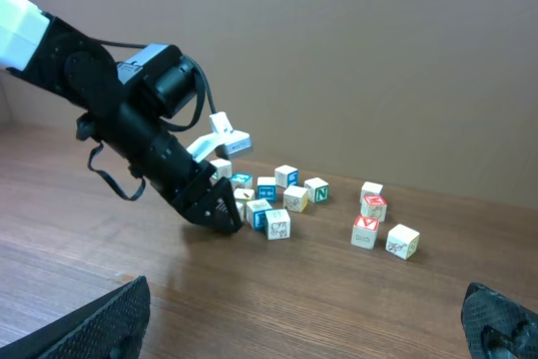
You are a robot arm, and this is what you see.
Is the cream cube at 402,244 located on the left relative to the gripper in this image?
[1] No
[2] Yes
1
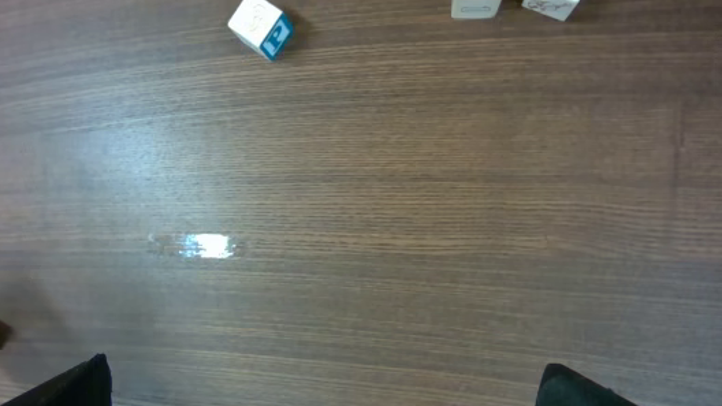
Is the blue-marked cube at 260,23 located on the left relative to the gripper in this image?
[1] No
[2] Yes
2
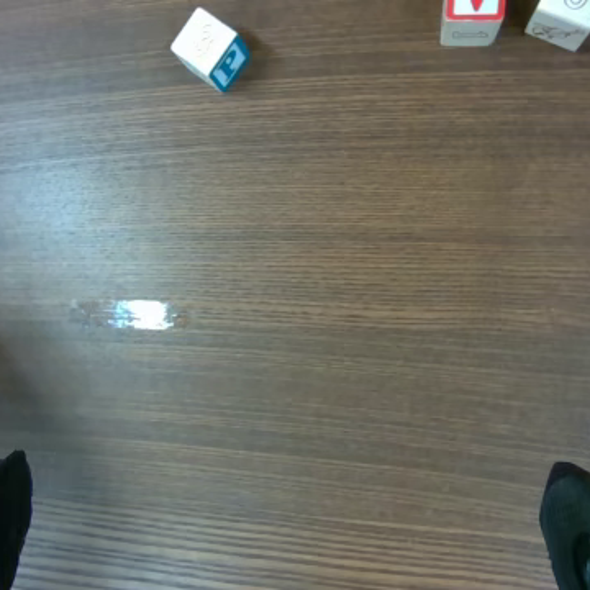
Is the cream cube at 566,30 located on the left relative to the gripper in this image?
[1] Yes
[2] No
2
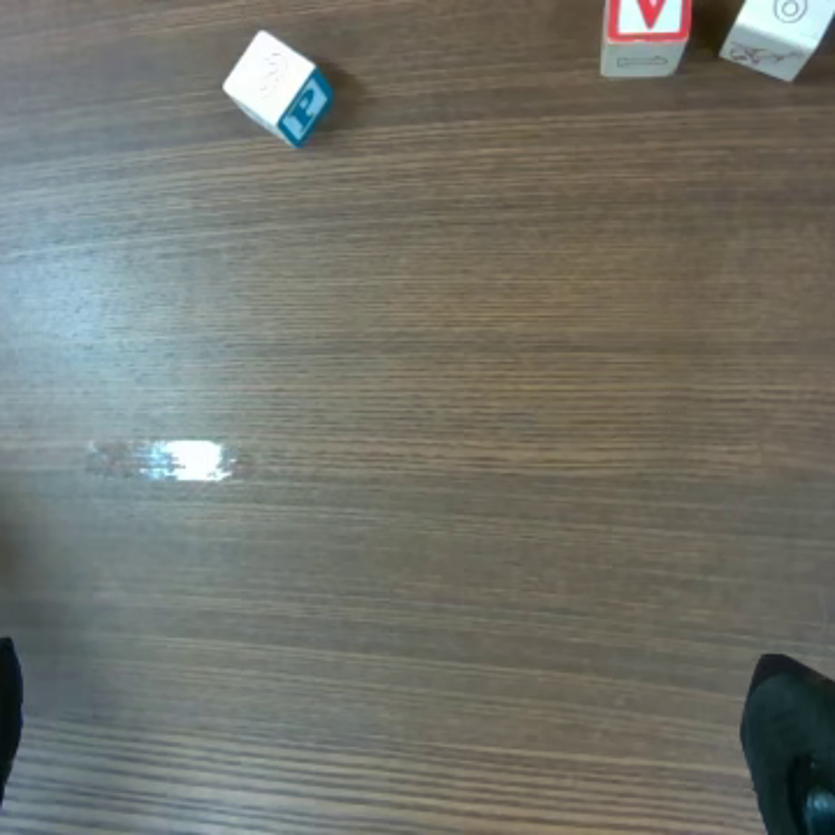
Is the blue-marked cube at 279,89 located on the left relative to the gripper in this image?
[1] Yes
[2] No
1
